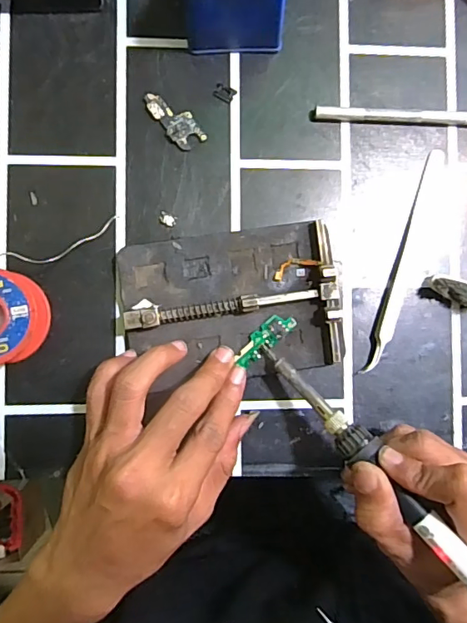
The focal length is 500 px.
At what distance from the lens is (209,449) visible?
0.271 m

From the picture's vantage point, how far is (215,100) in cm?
31.5

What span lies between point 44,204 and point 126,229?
5.2 cm

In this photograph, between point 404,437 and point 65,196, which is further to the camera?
point 65,196

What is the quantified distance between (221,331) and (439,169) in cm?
17.4

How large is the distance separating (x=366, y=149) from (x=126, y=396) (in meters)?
0.214

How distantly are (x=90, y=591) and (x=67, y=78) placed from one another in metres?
0.299

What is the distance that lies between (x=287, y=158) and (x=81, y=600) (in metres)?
0.284

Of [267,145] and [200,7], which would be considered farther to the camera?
[267,145]

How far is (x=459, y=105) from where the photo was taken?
325 mm

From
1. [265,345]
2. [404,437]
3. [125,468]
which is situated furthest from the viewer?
[265,345]

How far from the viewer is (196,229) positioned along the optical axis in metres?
0.310

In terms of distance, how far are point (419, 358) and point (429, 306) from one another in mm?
34

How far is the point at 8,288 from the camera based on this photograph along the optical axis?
27.6 cm

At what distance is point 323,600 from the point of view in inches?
13.10

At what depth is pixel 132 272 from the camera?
0.980 feet

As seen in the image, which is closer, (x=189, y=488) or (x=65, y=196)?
(x=189, y=488)

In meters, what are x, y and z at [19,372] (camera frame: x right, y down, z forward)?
(-0.129, 0.037, 0.301)

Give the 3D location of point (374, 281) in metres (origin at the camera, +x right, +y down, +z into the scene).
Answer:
(0.089, -0.019, 0.315)

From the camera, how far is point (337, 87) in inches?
12.64

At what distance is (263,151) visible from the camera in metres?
0.316

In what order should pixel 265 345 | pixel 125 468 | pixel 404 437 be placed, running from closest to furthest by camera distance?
1. pixel 125 468
2. pixel 404 437
3. pixel 265 345

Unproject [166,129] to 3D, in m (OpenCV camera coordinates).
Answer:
(-0.042, -0.112, 0.310)
